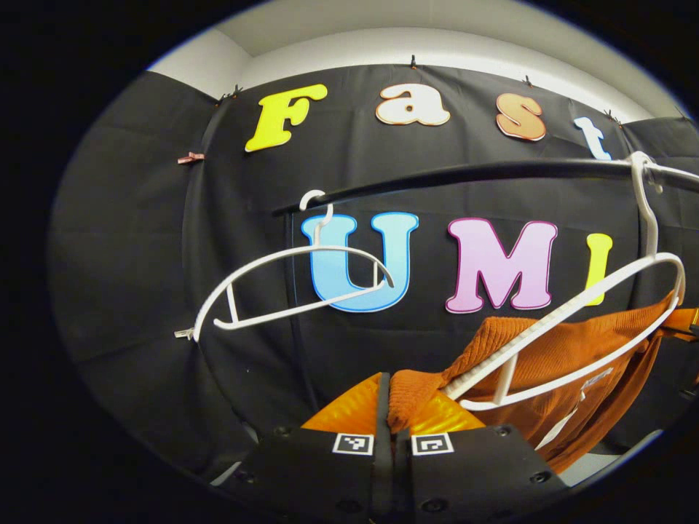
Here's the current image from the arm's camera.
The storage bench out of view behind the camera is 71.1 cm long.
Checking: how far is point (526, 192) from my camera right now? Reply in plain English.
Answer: I'd estimate 53.0 centimeters.
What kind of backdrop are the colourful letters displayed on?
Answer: The letters are displayed on a black fabric backdrop.
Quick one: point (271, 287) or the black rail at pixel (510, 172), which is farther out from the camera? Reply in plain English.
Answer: That's point (271, 287).
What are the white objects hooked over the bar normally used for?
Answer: They are normally used for hanging up clothes.
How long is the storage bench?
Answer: 71.1 cm
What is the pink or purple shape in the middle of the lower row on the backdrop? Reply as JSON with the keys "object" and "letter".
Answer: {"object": "letter cutout", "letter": "M"}
